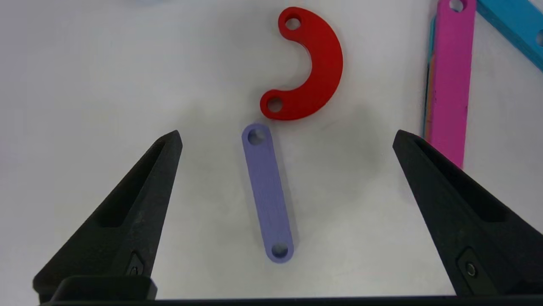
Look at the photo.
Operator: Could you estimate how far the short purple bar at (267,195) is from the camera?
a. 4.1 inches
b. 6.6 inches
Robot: b
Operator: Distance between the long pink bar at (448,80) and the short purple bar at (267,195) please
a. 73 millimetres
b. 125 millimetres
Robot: b
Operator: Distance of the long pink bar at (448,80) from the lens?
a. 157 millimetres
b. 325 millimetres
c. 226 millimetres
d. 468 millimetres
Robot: a
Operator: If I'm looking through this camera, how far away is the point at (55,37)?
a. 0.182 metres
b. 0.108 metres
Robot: a
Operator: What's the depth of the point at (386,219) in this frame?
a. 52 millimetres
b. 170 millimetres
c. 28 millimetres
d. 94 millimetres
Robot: b
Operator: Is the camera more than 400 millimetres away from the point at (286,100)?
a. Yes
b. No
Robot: b
